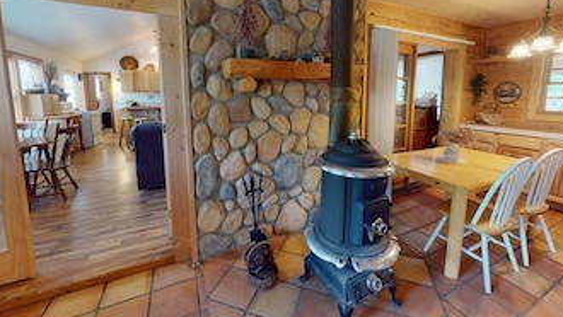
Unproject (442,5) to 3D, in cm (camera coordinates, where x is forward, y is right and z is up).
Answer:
(271, 166, 159)

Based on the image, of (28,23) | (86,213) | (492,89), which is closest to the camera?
(86,213)

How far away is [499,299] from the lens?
1.86 metres

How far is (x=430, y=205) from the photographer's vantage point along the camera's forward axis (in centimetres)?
312

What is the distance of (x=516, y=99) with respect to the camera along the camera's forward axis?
11.2 feet

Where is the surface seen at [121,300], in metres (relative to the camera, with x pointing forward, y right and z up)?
(1.91, -0.95, -0.82)

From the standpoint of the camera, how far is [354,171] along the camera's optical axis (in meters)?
1.53

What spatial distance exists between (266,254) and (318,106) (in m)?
1.20

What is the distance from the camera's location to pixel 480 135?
339cm

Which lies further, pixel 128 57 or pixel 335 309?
pixel 128 57

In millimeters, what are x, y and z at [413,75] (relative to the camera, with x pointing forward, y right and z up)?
(3221, 1561, 1014)

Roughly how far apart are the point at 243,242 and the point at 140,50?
6.57 m

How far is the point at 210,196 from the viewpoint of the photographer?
7.14ft

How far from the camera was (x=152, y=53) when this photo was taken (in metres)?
7.03

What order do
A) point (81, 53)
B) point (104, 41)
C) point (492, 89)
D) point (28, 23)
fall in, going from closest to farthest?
point (492, 89)
point (28, 23)
point (104, 41)
point (81, 53)

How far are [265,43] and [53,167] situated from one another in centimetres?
291

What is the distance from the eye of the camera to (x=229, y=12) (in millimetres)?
1885

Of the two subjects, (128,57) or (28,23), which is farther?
(128,57)

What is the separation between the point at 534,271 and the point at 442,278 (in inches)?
27.2

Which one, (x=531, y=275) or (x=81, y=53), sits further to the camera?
(x=81, y=53)

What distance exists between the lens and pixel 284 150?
2.33 metres

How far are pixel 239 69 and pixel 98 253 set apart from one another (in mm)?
1744

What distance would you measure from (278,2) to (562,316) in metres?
2.62
